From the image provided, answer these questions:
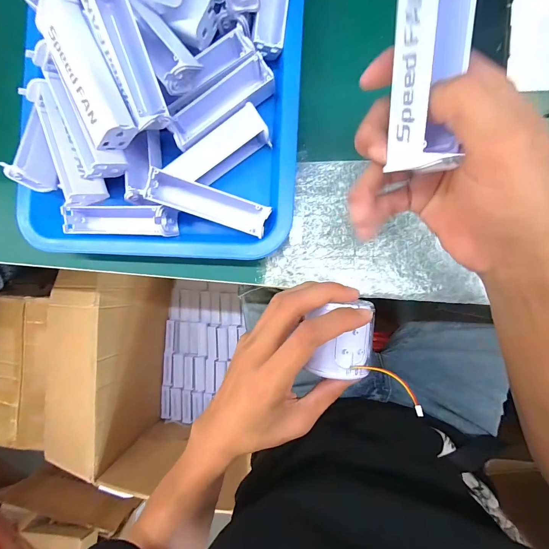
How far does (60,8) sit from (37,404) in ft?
2.77

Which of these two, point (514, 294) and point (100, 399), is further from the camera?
point (100, 399)

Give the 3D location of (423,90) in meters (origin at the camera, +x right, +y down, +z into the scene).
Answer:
(0.074, -0.092, 0.157)

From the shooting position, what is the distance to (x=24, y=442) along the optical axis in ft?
2.39

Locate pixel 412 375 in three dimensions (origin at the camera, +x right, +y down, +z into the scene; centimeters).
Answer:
(20.6, 15.4, 46.0)

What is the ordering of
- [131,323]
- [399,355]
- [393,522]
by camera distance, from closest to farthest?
[393,522] → [399,355] → [131,323]

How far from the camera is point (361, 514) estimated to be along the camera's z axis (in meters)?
0.26

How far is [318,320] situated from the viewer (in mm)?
196

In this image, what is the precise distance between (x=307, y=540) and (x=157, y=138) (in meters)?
0.36

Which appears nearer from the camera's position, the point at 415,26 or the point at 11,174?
the point at 415,26

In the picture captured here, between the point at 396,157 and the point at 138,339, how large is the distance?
801mm

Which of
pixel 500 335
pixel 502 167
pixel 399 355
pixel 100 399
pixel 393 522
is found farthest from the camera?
pixel 100 399

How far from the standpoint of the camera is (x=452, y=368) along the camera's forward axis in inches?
17.84

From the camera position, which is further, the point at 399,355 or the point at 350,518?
the point at 399,355

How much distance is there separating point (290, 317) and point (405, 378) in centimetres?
33.0

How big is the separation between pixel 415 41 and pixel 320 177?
13.1 cm

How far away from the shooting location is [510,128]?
0.453 feet

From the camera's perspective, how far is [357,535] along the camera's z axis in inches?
9.41

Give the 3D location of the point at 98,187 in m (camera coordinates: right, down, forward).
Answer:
(-0.153, -0.075, 0.260)

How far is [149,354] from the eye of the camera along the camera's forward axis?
0.87 meters

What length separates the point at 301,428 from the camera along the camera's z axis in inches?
9.13

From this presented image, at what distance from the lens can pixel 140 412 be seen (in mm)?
812

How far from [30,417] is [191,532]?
0.68 meters
